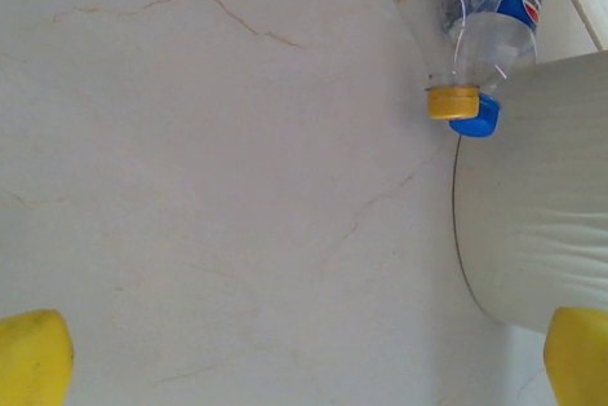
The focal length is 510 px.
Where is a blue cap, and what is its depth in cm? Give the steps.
Location: (480, 127)
Endpoints: (463, 135), (497, 103)
Span in pixels = sqrt((497 - 463)^2 + (135 - 103)^2) = 47 px
True span: about 2.9 cm
Distance = focal length * true span / span in pixels = 510 * 2.9 / 47 = 31.5 cm
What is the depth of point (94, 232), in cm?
18.7
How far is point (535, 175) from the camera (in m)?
0.322
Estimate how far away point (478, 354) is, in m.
0.393
